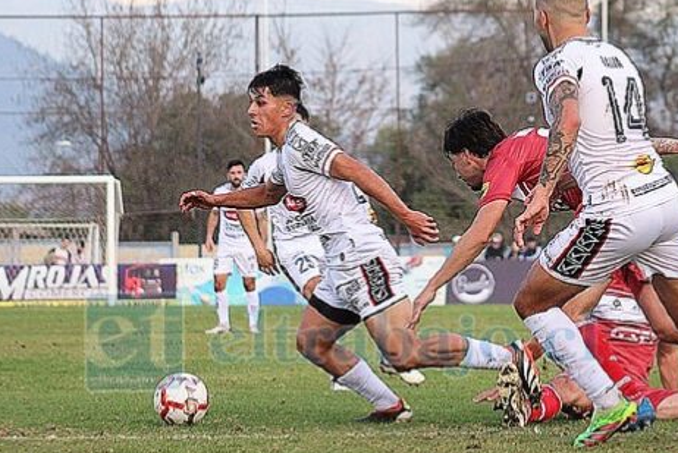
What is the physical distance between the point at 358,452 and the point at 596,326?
2.35 meters

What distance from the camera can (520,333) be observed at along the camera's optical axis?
2070 cm

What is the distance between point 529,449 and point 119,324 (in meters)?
17.6

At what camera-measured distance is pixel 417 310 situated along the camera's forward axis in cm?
793

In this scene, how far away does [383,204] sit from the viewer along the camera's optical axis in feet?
27.3

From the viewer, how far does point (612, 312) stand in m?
9.27

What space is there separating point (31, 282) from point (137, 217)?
11.3 m

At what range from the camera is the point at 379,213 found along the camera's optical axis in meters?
45.5

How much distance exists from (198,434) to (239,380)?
15.4 feet

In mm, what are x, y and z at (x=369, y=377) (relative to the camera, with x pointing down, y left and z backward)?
(978, -195, -9361)

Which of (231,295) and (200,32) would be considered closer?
(231,295)

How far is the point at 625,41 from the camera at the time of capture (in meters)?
64.5

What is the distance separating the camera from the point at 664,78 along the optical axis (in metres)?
66.0

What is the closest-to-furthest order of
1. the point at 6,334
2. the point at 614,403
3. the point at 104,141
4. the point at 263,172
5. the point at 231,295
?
1. the point at 614,403
2. the point at 263,172
3. the point at 6,334
4. the point at 231,295
5. the point at 104,141

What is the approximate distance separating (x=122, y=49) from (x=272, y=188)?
40945 mm

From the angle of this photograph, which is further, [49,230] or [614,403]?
[49,230]

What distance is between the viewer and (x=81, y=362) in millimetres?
15620

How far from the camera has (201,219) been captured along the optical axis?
43.6 m

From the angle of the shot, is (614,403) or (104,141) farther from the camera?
(104,141)

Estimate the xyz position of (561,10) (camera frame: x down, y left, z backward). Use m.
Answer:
(-1.12, -1.15, -7.46)

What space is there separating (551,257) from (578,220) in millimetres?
261

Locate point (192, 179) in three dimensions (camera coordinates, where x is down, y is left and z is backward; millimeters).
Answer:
(-1549, 4812, -47652)

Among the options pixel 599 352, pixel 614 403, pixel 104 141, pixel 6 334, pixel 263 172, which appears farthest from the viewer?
pixel 104 141
